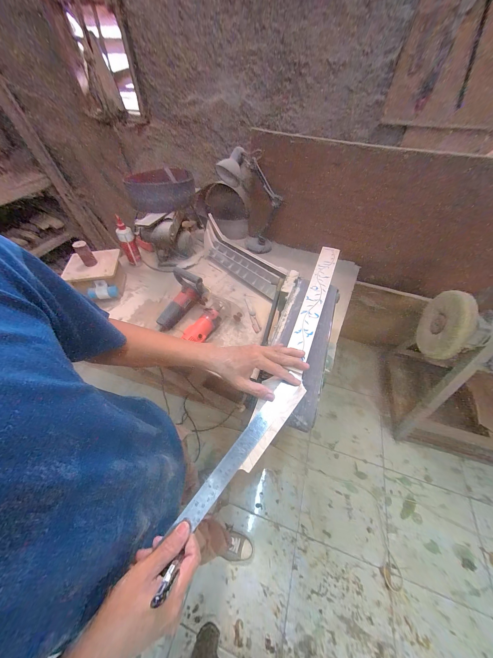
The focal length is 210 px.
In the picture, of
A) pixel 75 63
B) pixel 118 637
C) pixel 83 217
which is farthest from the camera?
pixel 83 217

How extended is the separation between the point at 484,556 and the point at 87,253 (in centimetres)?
209.3

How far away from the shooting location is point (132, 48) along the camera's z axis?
37.38 inches

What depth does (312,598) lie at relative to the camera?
2.795ft

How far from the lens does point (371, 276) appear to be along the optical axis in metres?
1.175

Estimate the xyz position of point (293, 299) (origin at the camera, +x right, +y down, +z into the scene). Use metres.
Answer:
(0.125, -0.078, 0.560)

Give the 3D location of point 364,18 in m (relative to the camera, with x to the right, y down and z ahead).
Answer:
(0.337, -0.886, 0.599)

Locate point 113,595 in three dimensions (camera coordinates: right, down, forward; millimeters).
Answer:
(-152, 303, 239)

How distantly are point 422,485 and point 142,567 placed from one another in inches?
54.97

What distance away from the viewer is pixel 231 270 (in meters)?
1.031

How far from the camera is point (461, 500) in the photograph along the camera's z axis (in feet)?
3.374

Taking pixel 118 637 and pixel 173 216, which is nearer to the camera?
pixel 118 637

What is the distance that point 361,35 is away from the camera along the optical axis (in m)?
0.655

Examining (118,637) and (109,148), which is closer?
(118,637)

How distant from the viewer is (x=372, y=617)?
81.5cm

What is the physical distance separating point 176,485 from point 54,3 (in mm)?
1909

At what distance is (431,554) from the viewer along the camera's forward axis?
0.912 metres

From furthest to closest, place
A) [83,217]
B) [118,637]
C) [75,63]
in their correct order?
[83,217] → [75,63] → [118,637]

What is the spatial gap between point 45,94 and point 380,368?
2475 millimetres

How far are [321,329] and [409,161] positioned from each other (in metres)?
0.743

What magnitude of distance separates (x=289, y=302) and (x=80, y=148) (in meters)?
1.643

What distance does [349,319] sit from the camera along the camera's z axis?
147.3 cm

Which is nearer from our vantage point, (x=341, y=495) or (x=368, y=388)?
(x=341, y=495)
